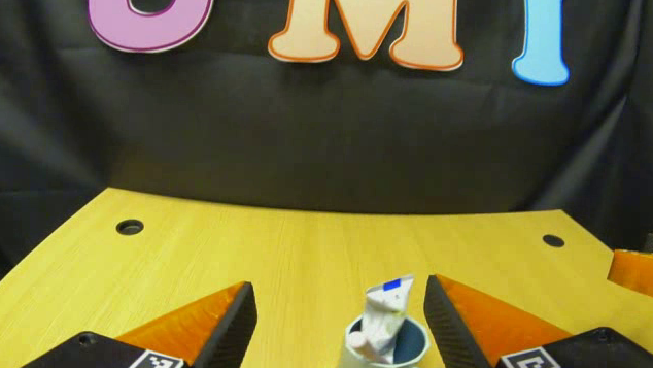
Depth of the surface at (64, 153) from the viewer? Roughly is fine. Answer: Roughly 0.50 m
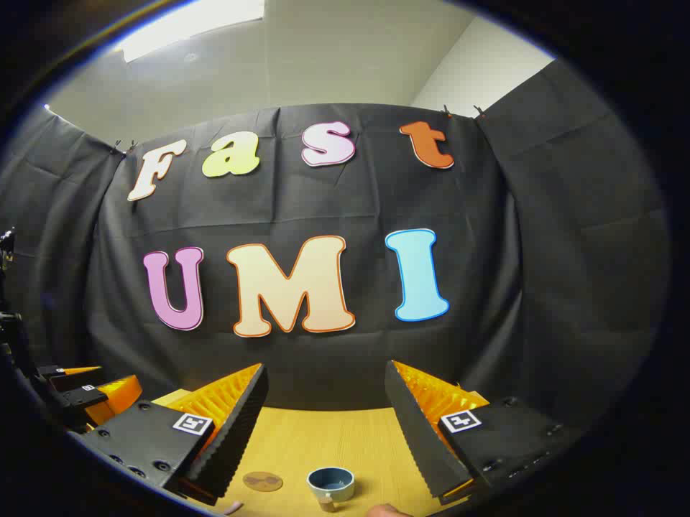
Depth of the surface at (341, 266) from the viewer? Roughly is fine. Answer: Roughly 0.68 m
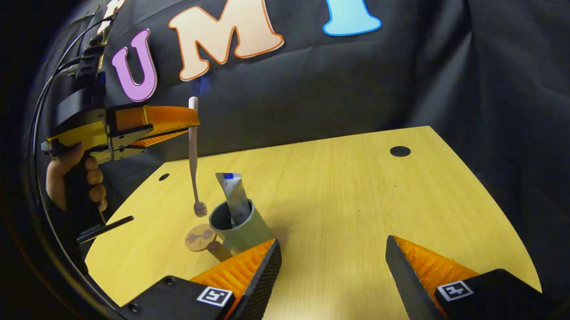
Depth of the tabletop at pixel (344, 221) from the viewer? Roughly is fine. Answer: Roughly 0.35 m
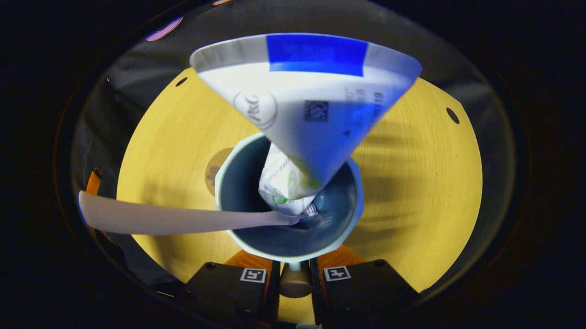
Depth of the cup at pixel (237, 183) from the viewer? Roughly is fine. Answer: Roughly 0.10 m
